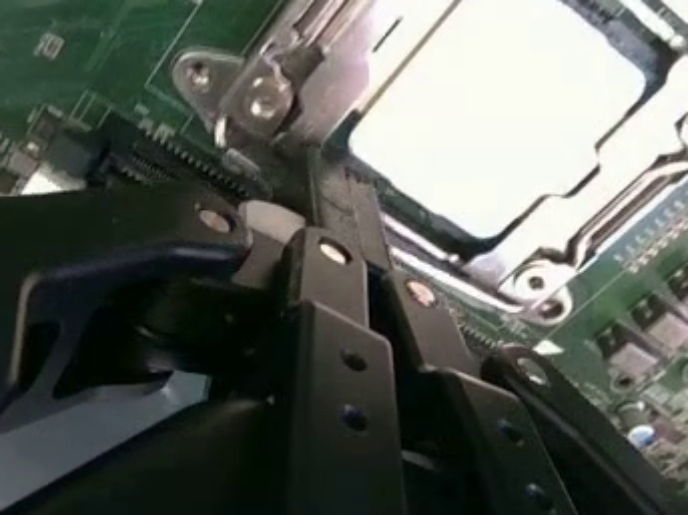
From the camera's point of view, how much farther is point (269, 47) than point (239, 261)?
3.1 cm.
What's the z-distance of point (458, 189) from the camera?
15.9 cm.
I'm trying to tell which is farther from the camera, point (544, 395) or point (47, 179).
Point (47, 179).
Camera-to-point (520, 351) range?
12.8 cm.
what depth is point (424, 207) at
16.2 cm.
I want to know how far point (269, 47) is from point (520, 351).
6.8 cm.
How far off is point (47, 179) from point (239, 261)?
5.1 cm.
